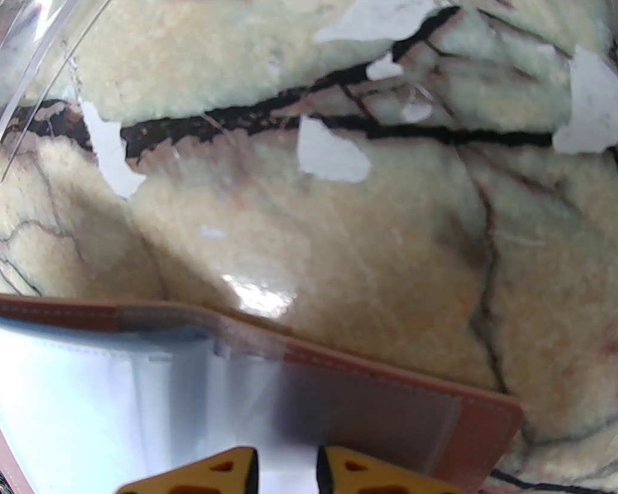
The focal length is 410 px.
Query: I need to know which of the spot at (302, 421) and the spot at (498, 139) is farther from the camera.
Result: The spot at (302, 421).
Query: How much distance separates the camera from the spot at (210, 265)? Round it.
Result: 9 cm.
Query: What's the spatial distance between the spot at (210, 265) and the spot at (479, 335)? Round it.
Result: 6 cm.
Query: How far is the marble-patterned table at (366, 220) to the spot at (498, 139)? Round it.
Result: 3 cm.
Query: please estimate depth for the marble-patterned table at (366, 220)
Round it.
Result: 8 cm.
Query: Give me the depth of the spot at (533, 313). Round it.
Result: 7 cm.
